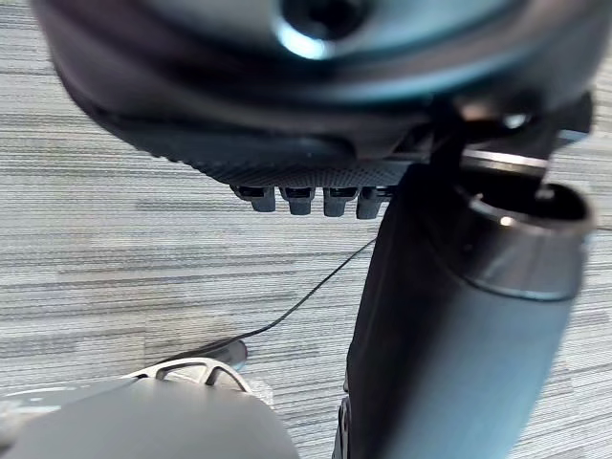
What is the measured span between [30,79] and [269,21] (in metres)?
0.861

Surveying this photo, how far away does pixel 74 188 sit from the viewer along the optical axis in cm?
56.5

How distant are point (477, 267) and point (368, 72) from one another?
34 millimetres

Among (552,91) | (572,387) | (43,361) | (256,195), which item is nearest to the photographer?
(552,91)

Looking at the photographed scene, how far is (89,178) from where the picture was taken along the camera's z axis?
1.882 feet

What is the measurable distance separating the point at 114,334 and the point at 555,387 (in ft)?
3.567

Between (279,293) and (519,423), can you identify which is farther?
(279,293)

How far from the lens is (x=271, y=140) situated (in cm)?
5.5

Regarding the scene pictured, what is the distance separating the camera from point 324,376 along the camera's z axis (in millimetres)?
624

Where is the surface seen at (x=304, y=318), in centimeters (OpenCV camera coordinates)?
(-2.9, 16.4, 63.4)

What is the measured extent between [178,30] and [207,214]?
2.011 feet

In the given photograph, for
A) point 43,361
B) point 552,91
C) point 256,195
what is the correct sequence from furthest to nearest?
point 43,361
point 256,195
point 552,91

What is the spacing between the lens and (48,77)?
0.586 metres

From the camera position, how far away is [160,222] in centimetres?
59.0

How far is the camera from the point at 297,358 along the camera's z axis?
62.0 centimetres

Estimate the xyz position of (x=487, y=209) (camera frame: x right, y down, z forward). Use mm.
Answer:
(26, -5, 44)

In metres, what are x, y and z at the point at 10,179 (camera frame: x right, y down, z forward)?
(-0.599, -0.129, 0.543)

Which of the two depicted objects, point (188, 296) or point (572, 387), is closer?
point (188, 296)

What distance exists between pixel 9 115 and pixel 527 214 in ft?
2.869

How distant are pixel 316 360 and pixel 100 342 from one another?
423 mm

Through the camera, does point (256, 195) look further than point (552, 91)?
Yes

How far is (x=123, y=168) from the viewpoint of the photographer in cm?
59.1

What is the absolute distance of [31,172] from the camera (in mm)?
552
